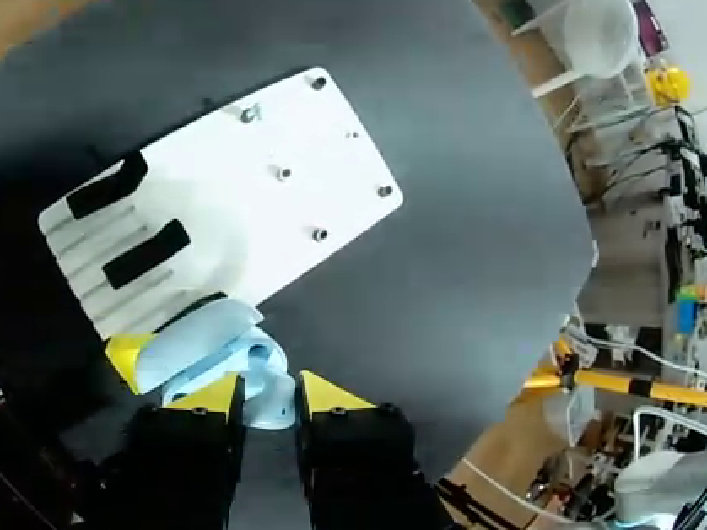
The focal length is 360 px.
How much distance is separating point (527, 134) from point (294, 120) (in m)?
0.381

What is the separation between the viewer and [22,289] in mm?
195

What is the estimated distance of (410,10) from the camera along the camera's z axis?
0.390 m

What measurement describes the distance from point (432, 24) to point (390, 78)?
0.149 m

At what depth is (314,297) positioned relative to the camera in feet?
1.024

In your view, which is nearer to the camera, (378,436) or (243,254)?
(378,436)

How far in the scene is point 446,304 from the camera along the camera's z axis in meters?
0.384

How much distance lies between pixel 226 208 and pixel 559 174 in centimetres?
53.4

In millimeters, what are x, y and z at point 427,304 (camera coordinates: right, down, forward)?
(79, 42, 371)

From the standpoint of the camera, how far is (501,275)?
43.1 centimetres

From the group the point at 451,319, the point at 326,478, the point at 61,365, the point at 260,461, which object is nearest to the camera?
the point at 326,478

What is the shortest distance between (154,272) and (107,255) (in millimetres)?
41

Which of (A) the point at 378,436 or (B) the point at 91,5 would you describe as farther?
(B) the point at 91,5

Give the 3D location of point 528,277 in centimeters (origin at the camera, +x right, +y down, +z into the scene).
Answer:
(25.0, 2.0, 46.2)

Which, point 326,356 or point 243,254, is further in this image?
point 326,356

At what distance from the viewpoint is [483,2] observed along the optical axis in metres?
1.657

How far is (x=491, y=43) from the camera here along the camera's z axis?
0.470 metres

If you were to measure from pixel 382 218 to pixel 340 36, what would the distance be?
0.208 m

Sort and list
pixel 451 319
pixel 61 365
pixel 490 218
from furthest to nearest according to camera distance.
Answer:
pixel 490 218
pixel 451 319
pixel 61 365

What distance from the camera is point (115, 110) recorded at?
0.765 ft

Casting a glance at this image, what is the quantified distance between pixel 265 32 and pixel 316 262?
0.237m

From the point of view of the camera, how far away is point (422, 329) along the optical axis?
368 millimetres

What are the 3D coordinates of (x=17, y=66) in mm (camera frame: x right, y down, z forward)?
(-303, -189, 181)
